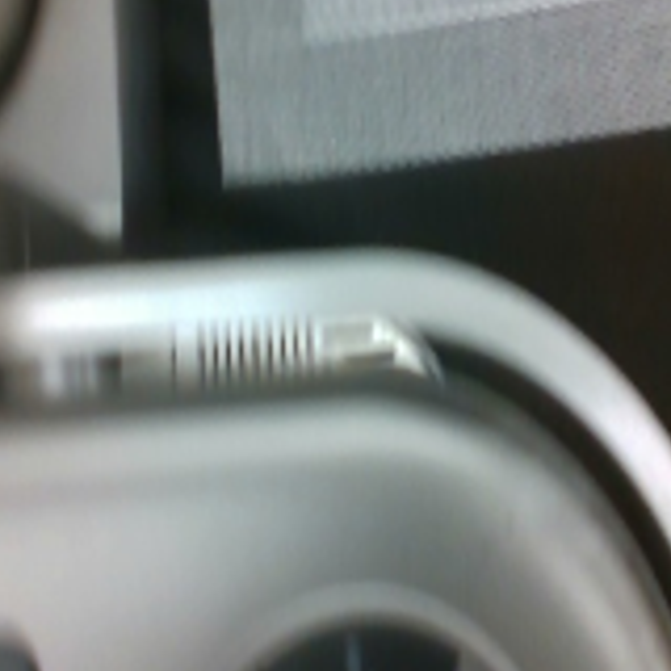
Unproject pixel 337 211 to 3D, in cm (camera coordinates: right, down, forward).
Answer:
(0.1, -3.7, 45.4)

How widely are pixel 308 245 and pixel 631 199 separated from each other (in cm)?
14.4

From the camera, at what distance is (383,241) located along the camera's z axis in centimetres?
45.4

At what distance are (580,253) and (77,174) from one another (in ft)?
0.773

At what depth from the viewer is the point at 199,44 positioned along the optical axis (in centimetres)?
45.3

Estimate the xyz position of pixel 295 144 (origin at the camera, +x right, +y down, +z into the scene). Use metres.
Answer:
(-0.018, -0.056, 0.454)

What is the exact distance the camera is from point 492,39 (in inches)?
18.11

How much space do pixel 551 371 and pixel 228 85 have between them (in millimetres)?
310

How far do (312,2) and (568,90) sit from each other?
0.384 feet

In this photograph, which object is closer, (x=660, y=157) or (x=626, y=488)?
(x=626, y=488)

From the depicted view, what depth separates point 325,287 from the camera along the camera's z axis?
0.167 metres

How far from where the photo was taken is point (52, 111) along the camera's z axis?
0.316 meters

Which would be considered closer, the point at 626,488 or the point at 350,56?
the point at 626,488

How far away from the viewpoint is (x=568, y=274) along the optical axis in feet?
1.499

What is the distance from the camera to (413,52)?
0.458 meters

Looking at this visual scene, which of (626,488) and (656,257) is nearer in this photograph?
(626,488)

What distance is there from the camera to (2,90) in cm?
31.6

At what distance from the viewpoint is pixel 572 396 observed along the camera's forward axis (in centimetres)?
16.4

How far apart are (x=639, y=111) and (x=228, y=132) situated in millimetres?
183

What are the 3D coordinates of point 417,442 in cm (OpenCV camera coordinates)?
(1.2, 1.0, 14.8)

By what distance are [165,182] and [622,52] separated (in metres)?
0.206
